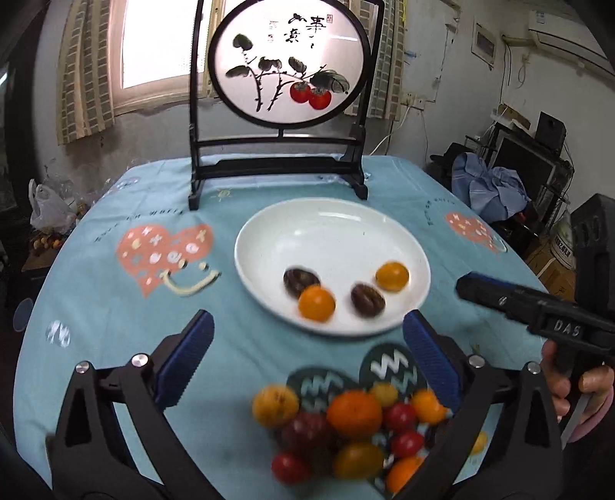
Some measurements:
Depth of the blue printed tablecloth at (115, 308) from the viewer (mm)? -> 206 mm
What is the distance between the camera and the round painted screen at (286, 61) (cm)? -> 33.6 cm
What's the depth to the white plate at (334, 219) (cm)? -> 39.0 cm
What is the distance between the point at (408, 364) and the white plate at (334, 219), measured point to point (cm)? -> 25.4 cm
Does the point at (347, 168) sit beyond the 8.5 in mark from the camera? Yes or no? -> Yes
